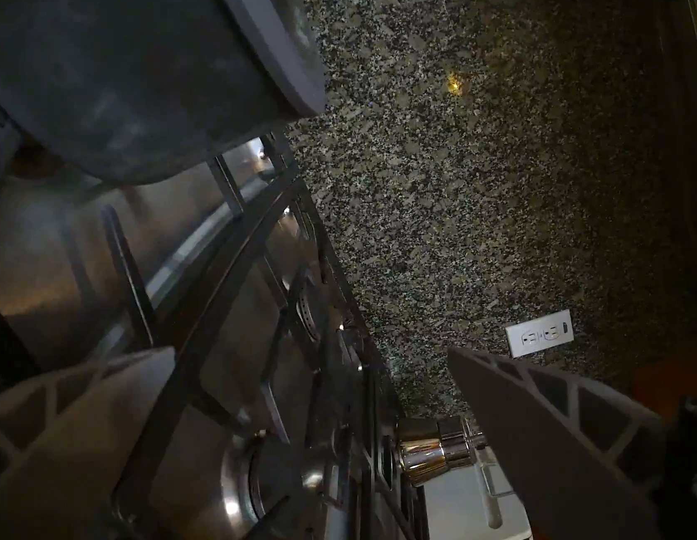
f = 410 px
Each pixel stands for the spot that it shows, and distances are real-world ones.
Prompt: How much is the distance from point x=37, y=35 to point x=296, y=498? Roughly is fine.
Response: 30 cm

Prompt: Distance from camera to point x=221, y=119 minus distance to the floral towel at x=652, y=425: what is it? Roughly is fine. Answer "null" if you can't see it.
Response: null

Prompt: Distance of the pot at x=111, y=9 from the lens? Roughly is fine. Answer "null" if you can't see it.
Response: 10 cm

